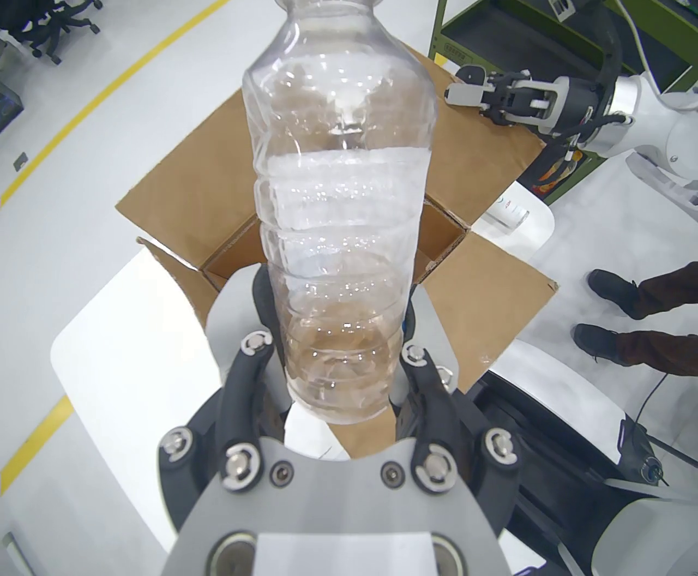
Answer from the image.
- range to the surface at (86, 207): 52.1 inches
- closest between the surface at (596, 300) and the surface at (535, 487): the surface at (535, 487)
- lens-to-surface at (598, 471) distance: 24.2 inches
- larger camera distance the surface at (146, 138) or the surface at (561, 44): the surface at (146, 138)
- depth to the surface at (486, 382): 31.1 inches
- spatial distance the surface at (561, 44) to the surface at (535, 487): 54.3 inches
